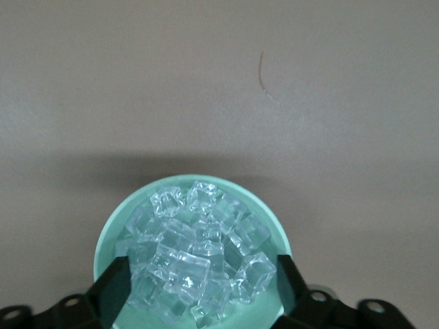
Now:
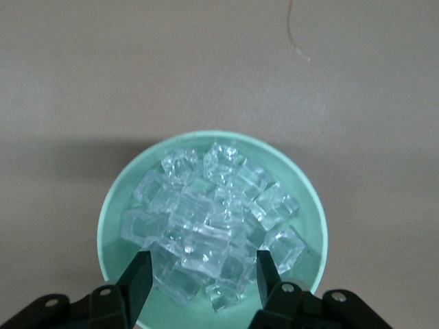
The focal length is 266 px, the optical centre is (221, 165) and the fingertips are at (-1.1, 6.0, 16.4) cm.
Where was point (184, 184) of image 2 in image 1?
[170, 216]
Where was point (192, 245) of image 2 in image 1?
[176, 272]
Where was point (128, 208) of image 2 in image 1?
[122, 238]
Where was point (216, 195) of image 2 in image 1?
[197, 226]
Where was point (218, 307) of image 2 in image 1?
[201, 326]
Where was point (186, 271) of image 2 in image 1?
[172, 294]
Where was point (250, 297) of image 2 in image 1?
[231, 316]
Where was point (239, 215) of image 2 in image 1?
[218, 244]
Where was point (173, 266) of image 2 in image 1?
[162, 290]
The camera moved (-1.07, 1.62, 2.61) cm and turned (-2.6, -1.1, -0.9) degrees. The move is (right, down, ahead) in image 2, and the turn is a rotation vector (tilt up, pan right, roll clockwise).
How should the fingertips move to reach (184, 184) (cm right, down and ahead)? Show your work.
Match in image 1: (170, 216)
Lens distortion: small
Without the rotation = (170, 216) rotated by (2.6, 1.1, 0.9) degrees = (175, 203)
Parallax in y = 203 − 184 = 19 px
Pixels from centre = 203 − 165 = 38 px
Depth = (focal length × move down − pixels from centre × move ahead) ÷ parallax = (266 × 1.62 − 38 × 2.61) ÷ 19 = (430.92 − 99.18) ÷ 19 = 331.74 ÷ 19 = 17.5 cm
Right of the camera = (x − centre x) × depth ÷ focal length = (184 − 221) × 17.5 ÷ 266 = -2.4 cm
Down from the camera = (y − centre y) × depth ÷ focal length = (184 − 165) × 17.5 ÷ 266 = 1.2 cm
From the fingertips = (right, down, depth) − fingertips = (-2.4, 1.2, 17.5) − (-1.1, 6.0, 16.4) = (-1.3, -4.8, 1.1) cm
If I closed now, would that point be between the fingertips? no
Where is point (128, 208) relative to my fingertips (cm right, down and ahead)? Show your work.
Match in image 1: (122, 238)
Lens distortion: small, but the shift is too small to rely on once the turn is undone
Depth by eye ≈ 17.1 cm
Right of the camera = (x − centre x) × depth ÷ focal length = (128 − 221) × 17.1 ÷ 266 = -6.0 cm
Down from the camera = (y − centre y) × depth ÷ focal length = (208 − 165) × 17.1 ÷ 266 = 2.8 cm
From the fingertips = (right, down, depth) − fingertips = (-6.0, 2.8, 17.1) − (-1.1, 6.0, 16.4) = (-4.9, -3.2, 0.7) cm
If I closed now, would that point be between the fingertips? no
